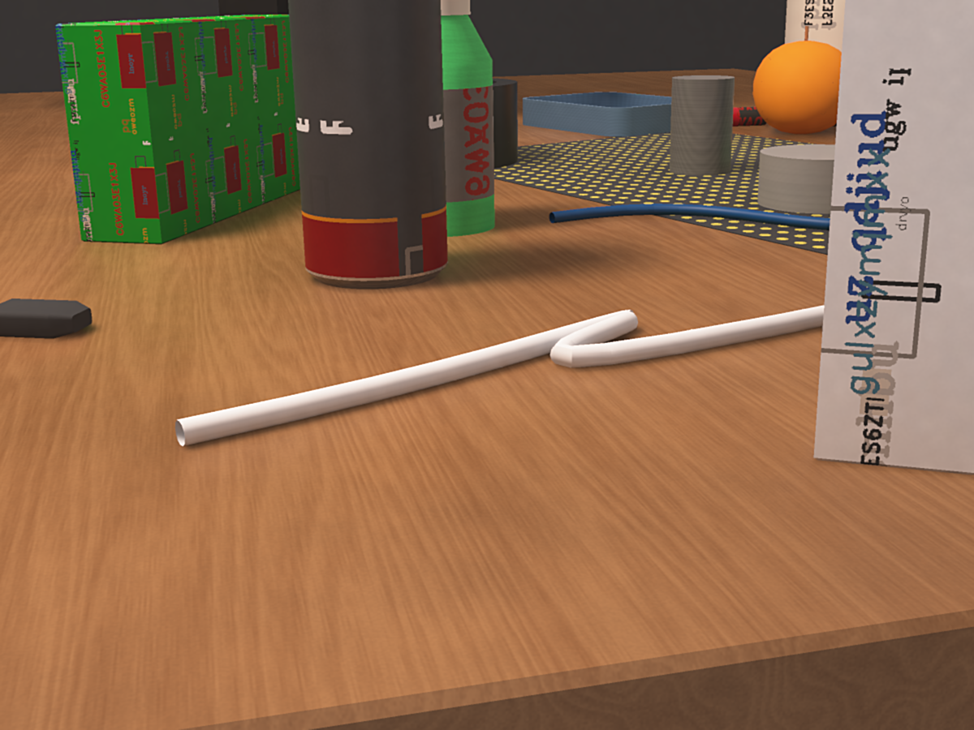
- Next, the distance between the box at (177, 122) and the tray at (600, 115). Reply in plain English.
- The distance separating the box at (177, 122) and the tray at (600, 115) is roughly 415 mm.
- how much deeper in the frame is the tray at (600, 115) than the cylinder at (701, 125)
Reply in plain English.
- From the camera, the tray at (600, 115) is more distant than the cylinder at (701, 125) by 200 mm.
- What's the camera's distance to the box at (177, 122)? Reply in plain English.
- The box at (177, 122) is at a depth of 515 mm.
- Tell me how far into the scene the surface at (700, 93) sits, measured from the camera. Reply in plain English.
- Measured from the camera, the surface at (700, 93) is 655 mm away.
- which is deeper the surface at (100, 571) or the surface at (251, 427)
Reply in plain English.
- In terms of distance to the camera, between the surface at (100, 571) and the surface at (251, 427) the larger belongs to the surface at (251, 427).
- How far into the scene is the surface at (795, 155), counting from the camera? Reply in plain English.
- From the lens, the surface at (795, 155) is about 558 mm away.
